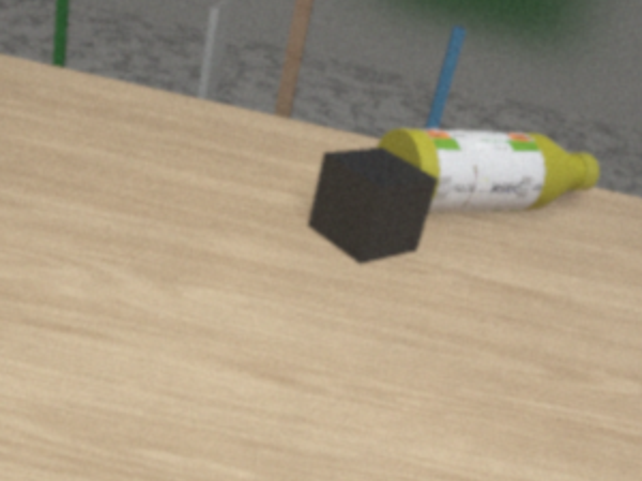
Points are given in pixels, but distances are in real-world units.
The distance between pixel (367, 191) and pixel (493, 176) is 5 inches.
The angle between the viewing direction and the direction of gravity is 64°.
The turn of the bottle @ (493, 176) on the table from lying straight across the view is 27°.
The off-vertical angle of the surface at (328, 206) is 0°.
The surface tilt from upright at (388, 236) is 0°.
